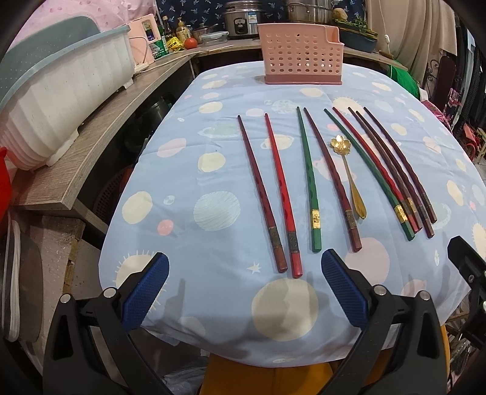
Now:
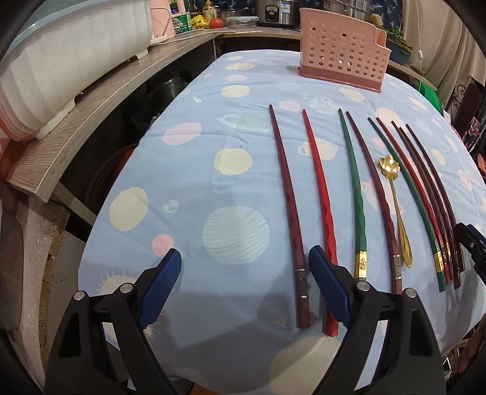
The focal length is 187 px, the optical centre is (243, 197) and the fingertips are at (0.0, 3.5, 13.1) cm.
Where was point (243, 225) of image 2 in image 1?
[221, 203]
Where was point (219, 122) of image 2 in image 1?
[199, 135]
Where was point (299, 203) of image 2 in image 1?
[265, 182]
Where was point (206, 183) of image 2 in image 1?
[193, 180]
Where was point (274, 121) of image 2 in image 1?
[242, 126]
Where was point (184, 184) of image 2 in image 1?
[177, 183]
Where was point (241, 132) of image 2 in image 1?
[216, 140]
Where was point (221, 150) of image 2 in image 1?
[202, 155]
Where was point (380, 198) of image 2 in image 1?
[331, 170]
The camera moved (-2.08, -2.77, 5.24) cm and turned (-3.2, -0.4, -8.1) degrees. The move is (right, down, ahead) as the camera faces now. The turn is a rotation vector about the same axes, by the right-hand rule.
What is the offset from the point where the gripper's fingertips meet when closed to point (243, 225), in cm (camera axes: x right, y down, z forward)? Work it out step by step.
Match in image 1: (221, 203)
Lens distortion: small
Without the rotation = (221, 203) rotated by (3.2, 0.4, 8.1) degrees = (222, 190)
Parallax in y = 190 - 225 = -35 px
Pixels from centre = 190 - 197 = -7 px
Depth = (focal length * move down - pixels from centre * move ahead) / parallax = (187 * (-2.77) - (-7) * 5.24) / (-35) = (-517.99 - (-36.68)) / (-35) = -481.31 / (-35) = 13.8 cm
Right of the camera = (x - centre x) * depth / focal length = (243 - 243) * 13.8 / 187 = 0.0 cm
Down from the camera = (y - centre y) * depth / focal length = (225 - 197) * 13.8 / 187 = 2.1 cm
From the fingertips = (right, down, depth) - fingertips = (0.0, 2.1, 13.8) - (0.0, 3.5, 13.1) = (0.0, -1.4, 0.7) cm
Would closing now pinch that exact spot? maybe
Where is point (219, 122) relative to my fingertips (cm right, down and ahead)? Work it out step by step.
Match in image 1: (199, 135)
Lens distortion: small
Without the rotation = (199, 135) rotated by (3.2, 0.4, 8.1) degrees = (210, 118)
Parallax in x = 210 - 219 = -9 px, too small to triangulate
Estimated depth: about 20.9 cm
Right of the camera: about -2.9 cm
Down from the camera: about -8.9 cm
From the fingertips = (right, down, depth) - fingertips = (-2.9, -8.9, 20.9) - (0.0, 3.5, 13.1) = (-2.9, -12.4, 7.8) cm
Would closing now pinch that exact spot? no
